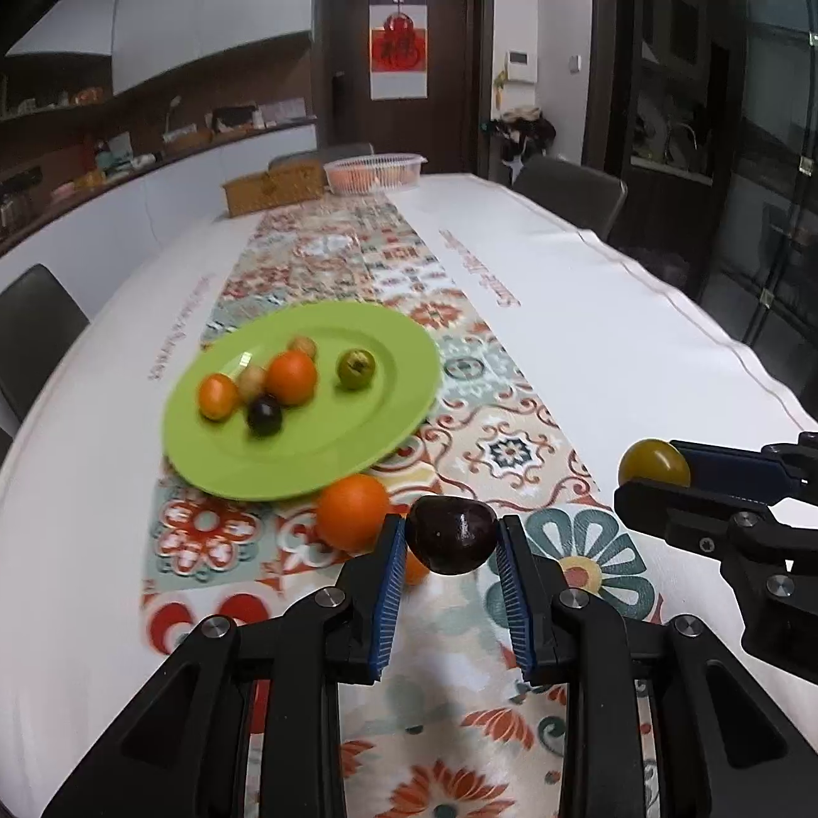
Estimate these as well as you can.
Planning a pinch grasp on the green tomato located at column 355, row 367: how wide is it (centimetres)? Reply in plain English.
A grasp on the green tomato located at column 355, row 367 requires a jaw opening of about 2.7 cm.
Now find how far the green tomato located at column 355, row 367 is from the patterned table runner located at column 450, row 737. I need it in centimetres. Reply in plain English.
In the real scene, the patterned table runner located at column 450, row 737 and the green tomato located at column 355, row 367 are separated by 23.1 cm, point to point.
Find which of the green tomato located at column 355, row 367 and the wicker box located at column 292, row 183 lies farther from the camera. Reply in plain English.
From the camera's viewpoint, the farther of the green tomato located at column 355, row 367 and the wicker box located at column 292, row 183 is the wicker box.
